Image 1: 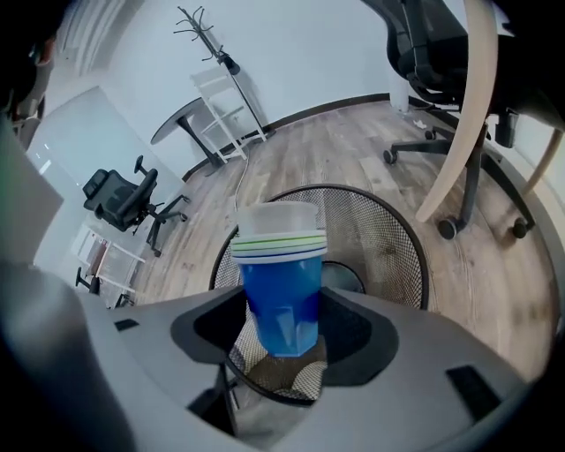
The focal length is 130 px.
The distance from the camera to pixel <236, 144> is 110.6 cm.
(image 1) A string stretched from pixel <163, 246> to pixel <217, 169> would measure 95.7 cm.
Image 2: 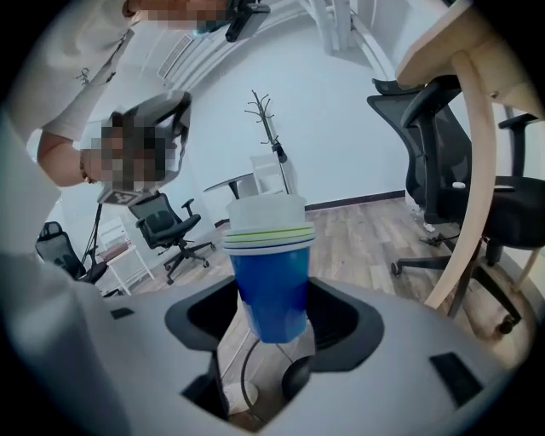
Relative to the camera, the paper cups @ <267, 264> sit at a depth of 6.8 cm.
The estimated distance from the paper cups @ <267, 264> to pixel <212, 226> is 272.0 cm.
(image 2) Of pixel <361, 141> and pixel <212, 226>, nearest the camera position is pixel <361, 141>.
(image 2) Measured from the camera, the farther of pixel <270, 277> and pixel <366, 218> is pixel <366, 218>.
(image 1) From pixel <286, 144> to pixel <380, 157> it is 69.6 cm.
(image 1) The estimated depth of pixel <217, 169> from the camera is 136.5 cm.
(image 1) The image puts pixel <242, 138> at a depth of 156.6 cm.
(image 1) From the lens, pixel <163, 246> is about 90.5 cm away.
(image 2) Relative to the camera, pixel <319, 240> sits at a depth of 99.0 cm.
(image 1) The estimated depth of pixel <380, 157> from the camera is 49.7 cm.
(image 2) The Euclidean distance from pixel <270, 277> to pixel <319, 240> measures 102.0 cm.
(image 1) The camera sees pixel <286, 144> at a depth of 96.6 cm.
